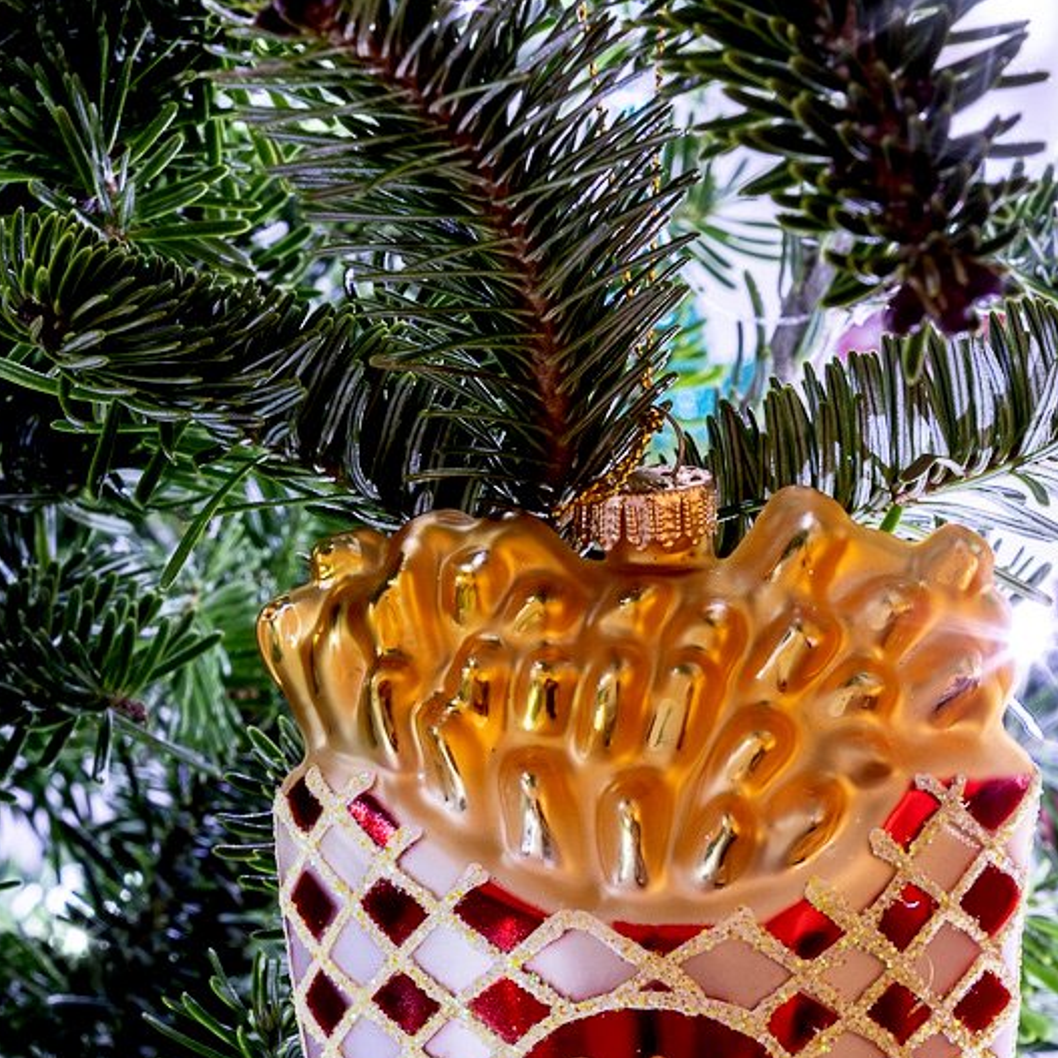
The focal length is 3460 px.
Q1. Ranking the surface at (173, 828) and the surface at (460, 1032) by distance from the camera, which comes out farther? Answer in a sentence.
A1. That's the surface at (173, 828).

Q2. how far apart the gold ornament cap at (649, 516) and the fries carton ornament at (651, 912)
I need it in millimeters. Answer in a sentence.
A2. It comes to 45 mm.

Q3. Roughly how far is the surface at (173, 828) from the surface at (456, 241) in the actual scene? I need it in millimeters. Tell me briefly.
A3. Straight line: 158 mm.

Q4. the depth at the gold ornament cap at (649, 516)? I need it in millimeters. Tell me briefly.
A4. Somewhere near 382 mm.

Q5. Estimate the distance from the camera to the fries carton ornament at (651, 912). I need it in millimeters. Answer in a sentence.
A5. I'd estimate 372 mm.

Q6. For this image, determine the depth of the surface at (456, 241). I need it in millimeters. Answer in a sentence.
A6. I'd estimate 371 mm.

